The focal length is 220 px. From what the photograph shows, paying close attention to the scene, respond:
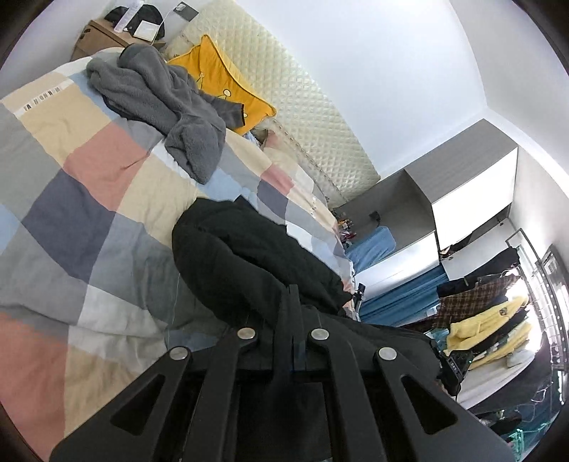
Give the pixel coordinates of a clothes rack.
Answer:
(491, 320)

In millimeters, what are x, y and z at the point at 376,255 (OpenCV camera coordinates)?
(774, 173, 1666)

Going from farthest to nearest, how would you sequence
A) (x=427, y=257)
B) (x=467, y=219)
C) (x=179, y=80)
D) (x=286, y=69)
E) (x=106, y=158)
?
(x=427, y=257)
(x=467, y=219)
(x=286, y=69)
(x=179, y=80)
(x=106, y=158)

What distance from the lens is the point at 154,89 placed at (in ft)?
1.643

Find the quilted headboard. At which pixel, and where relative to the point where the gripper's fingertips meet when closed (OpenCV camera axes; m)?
[309,117], offset (0.181, -0.781, 1.121)

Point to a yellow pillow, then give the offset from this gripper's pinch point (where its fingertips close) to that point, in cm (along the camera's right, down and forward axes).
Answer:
(228, 85), offset (-28.2, -82.1, 80.8)

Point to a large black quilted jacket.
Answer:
(245, 256)

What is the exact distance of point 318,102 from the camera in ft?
3.884

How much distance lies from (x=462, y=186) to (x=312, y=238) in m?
1.205

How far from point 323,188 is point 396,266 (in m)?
1.006

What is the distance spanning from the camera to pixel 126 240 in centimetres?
33.8

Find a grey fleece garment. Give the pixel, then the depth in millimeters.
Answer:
(167, 103), 545 millimeters

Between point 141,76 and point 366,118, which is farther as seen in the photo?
point 366,118

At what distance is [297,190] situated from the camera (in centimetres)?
117.6

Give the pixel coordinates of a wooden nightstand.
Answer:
[107,36]

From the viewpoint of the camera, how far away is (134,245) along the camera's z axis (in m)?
0.349

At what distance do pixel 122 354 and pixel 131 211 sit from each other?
28.2 centimetres

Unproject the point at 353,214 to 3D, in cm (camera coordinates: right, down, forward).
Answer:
(65.7, -18.6, 191.8)

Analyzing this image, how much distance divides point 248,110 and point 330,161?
28.34 inches

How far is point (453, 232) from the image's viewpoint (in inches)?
59.50

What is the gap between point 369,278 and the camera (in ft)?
6.391

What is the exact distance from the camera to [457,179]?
1.178 metres

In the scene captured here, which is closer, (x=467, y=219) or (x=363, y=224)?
(x=467, y=219)
